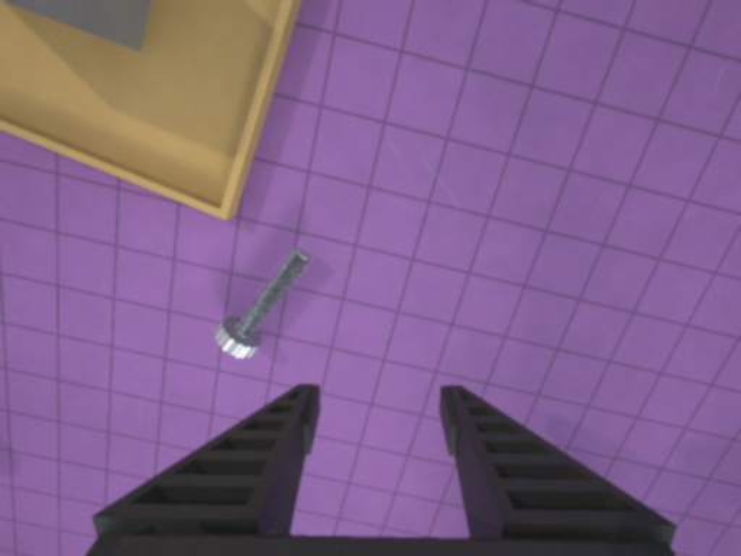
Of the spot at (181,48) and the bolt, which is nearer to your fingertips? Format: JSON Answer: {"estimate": "bolt"}
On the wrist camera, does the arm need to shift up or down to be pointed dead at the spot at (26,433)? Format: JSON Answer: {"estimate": "down"}
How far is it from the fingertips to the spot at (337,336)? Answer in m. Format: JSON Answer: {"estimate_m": 0.097}
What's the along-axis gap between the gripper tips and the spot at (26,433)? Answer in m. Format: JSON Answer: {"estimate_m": 0.093}
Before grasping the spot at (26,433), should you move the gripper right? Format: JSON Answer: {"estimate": false}
